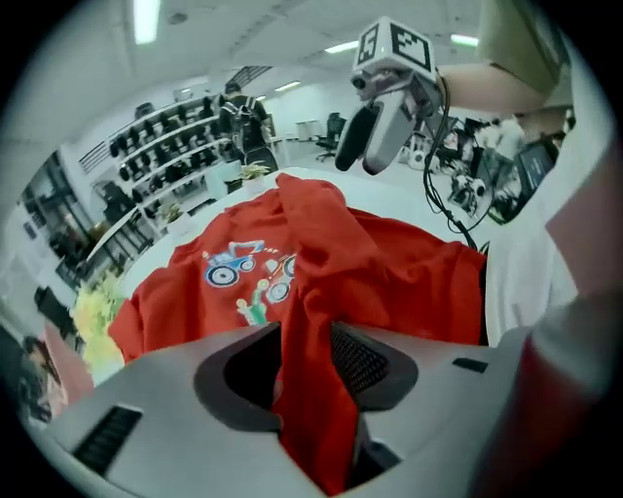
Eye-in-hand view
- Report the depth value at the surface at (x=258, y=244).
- 8.6 inches.
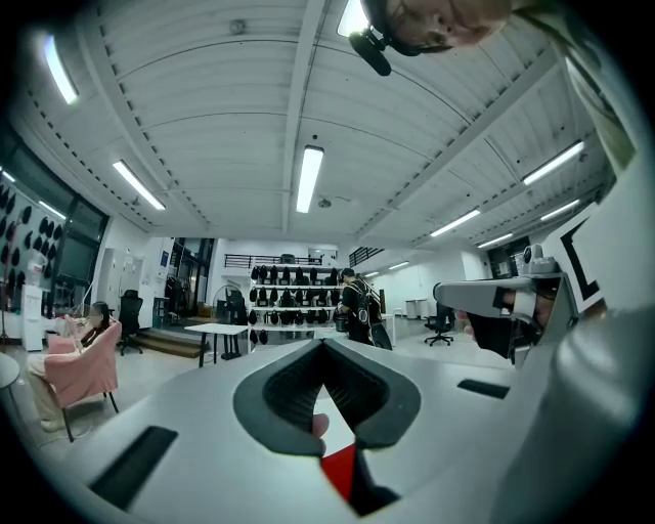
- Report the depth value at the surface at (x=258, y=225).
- 136.8 inches.
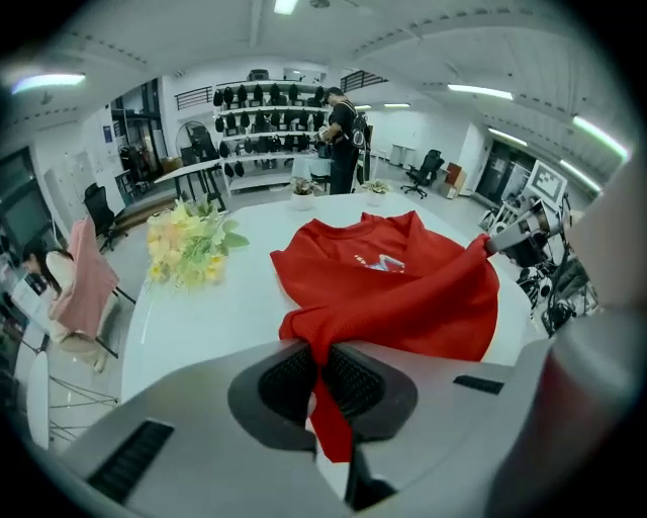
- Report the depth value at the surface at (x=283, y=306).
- 7.7 inches.
